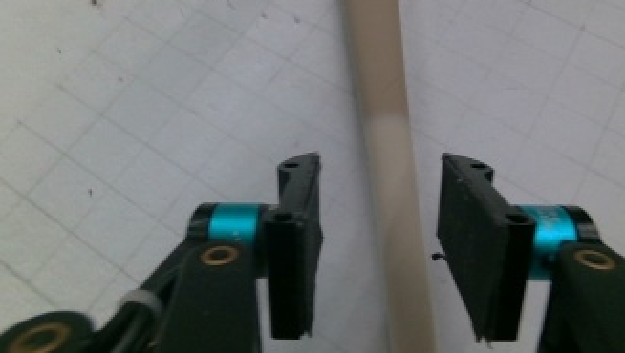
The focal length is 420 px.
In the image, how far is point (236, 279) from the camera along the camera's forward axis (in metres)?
0.06

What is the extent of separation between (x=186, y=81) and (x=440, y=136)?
0.336 feet

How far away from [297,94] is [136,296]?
0.11 m

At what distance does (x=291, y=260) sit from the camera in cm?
7.5

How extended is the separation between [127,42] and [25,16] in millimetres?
49

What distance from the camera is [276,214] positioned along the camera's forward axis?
7.7 centimetres

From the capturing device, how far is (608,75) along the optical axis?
0.16 meters

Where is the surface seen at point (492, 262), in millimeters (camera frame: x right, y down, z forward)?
(33, 16, 74)

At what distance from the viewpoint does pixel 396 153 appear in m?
0.15

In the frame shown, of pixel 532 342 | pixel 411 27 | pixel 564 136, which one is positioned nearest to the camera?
pixel 532 342

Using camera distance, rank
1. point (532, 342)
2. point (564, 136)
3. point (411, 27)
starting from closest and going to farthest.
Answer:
point (532, 342)
point (564, 136)
point (411, 27)

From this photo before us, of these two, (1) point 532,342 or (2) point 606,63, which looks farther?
(2) point 606,63

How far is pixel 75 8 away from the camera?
0.610 ft

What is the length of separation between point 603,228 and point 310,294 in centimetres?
11.5

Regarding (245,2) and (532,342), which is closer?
(532,342)

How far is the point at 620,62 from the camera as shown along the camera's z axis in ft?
0.52

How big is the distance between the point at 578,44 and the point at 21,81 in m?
0.23

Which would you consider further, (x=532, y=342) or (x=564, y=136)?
(x=564, y=136)

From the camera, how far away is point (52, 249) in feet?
0.49

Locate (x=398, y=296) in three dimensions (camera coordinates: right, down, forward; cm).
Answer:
(2.7, 3.8, 12.9)

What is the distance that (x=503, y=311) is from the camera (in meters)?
0.07

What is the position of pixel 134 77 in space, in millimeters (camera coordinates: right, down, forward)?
(-71, -40, 171)

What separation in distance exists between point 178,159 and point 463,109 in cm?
10.9
